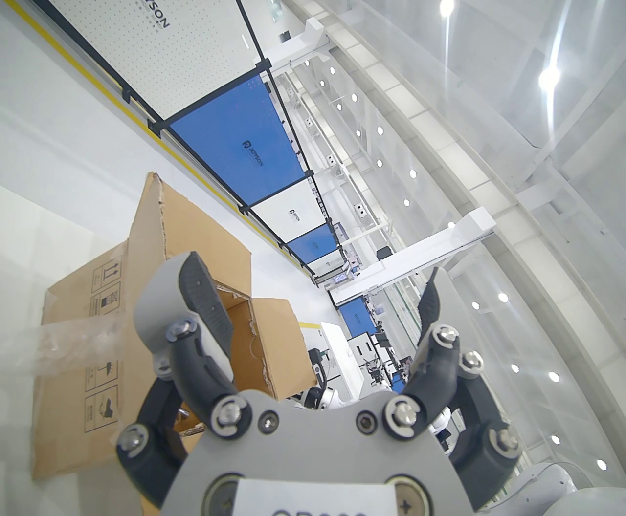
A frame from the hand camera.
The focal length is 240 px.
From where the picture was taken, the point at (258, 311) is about 545 millimetres away.
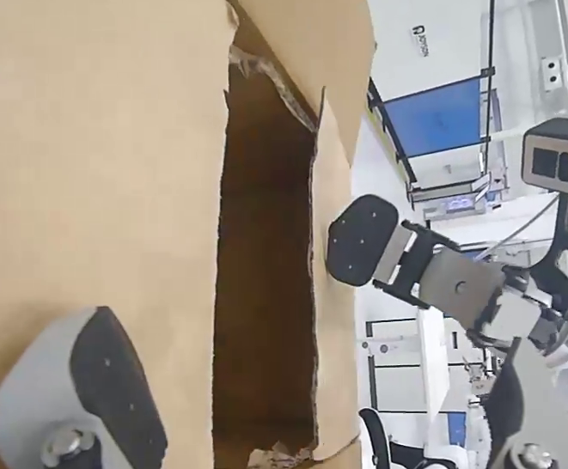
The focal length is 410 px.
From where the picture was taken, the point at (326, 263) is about 275 millimetres away.
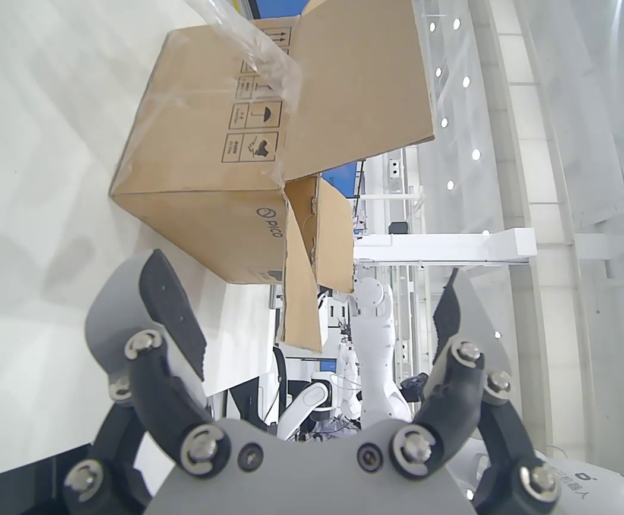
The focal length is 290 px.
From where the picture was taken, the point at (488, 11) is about 7320 millimetres away.
